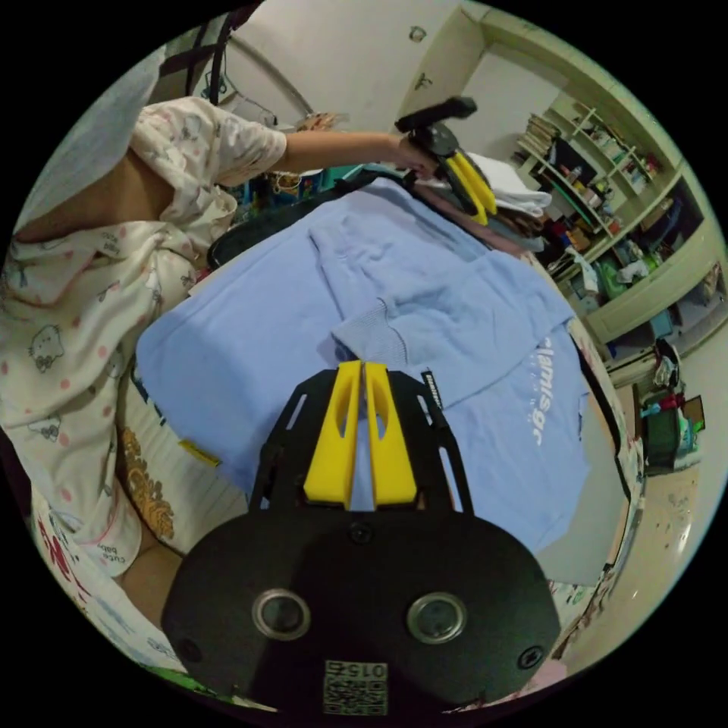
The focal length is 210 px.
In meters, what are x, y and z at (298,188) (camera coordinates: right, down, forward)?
(-0.403, -1.146, 1.033)

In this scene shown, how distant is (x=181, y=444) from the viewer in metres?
0.20

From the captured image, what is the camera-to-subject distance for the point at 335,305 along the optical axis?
13.34 inches

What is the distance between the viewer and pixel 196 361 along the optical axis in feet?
0.81

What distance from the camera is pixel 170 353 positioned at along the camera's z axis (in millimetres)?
224

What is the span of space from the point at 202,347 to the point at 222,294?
9.6 cm

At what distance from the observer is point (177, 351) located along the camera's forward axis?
0.762 feet

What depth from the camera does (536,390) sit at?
42.9 centimetres

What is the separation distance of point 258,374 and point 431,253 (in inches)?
16.99

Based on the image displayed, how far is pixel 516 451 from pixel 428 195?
850mm

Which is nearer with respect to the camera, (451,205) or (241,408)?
(241,408)

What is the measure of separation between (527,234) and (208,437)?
3.464 feet

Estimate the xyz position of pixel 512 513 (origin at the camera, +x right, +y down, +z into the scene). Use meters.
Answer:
(0.306, 0.291, 0.311)

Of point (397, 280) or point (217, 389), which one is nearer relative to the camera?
point (217, 389)

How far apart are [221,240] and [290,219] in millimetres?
160

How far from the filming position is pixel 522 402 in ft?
1.35

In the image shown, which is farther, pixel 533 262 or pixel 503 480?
pixel 533 262

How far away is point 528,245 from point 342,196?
72.5 cm

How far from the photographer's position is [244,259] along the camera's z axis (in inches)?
12.70

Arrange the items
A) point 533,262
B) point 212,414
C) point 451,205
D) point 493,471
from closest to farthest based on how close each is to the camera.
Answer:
point 212,414
point 493,471
point 451,205
point 533,262

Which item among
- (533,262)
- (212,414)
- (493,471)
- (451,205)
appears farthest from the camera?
(533,262)

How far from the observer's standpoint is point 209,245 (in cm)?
33.6

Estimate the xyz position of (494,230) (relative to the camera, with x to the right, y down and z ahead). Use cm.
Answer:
(51.1, -53.3, 62.7)
